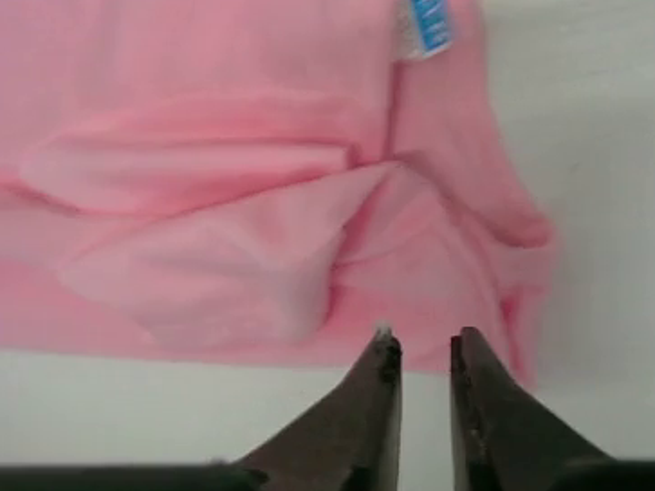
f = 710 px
further back: the small blue-and-white label at 423,18 or the surface at 154,336: surface at 154,336
sensor-to-surface at 345,130 distance (centimetres): 25.9
est. distance the surface at 154,336 to the surface at 334,347 (centimetres): 8.4
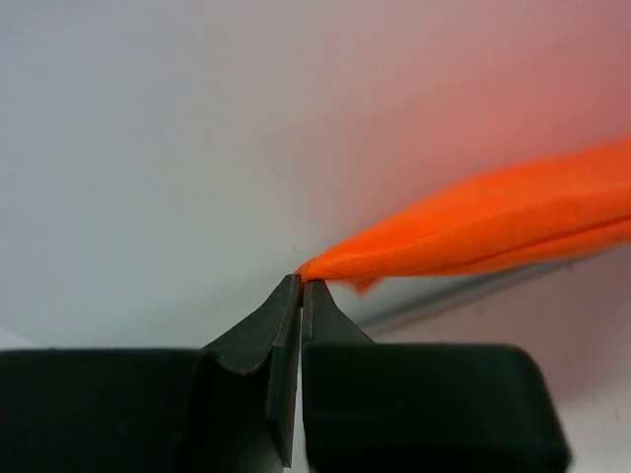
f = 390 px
further back: the surface at 570,372 or the surface at 466,137: surface at 570,372
sensor-to-surface at 525,132 distance (centimetres): 45.5
est. distance the surface at 570,372 to the surface at 131,203 (centimetres): 59.1
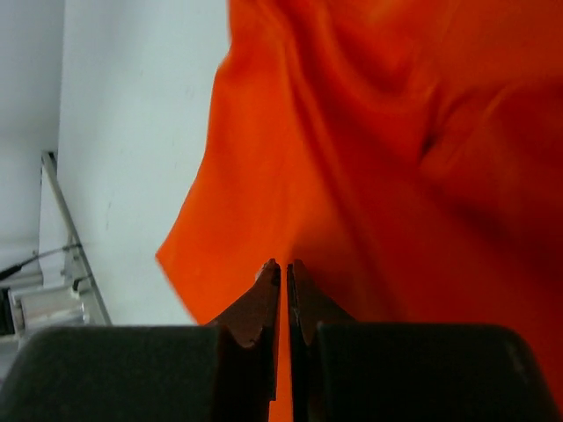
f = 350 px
further back: the surface at 50,141 or the orange cloth at 396,132: surface at 50,141
sensor-to-surface at 462,291 distance (centimetres): 11.6
est. distance the surface at 50,141 to the orange cloth at 396,132 (centimetres): 76.3
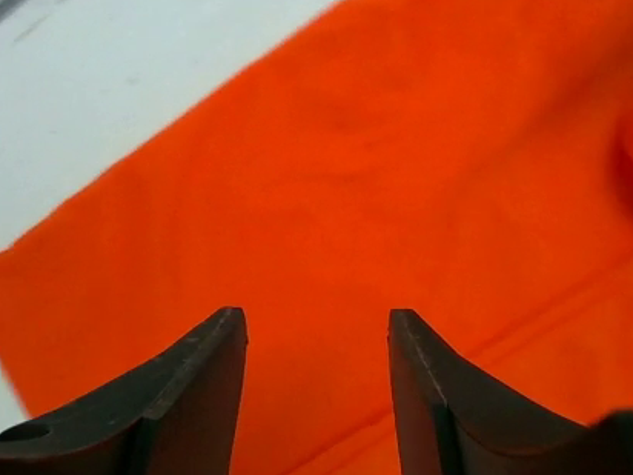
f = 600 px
further back: the surface at 228,242 or the surface at 470,429: surface at 228,242
sensor-to-orange cloth at 486,157 distance (centimetres): 35.7
est. distance the surface at 470,429 to the orange cloth at 486,157 (centimetres): 30.6
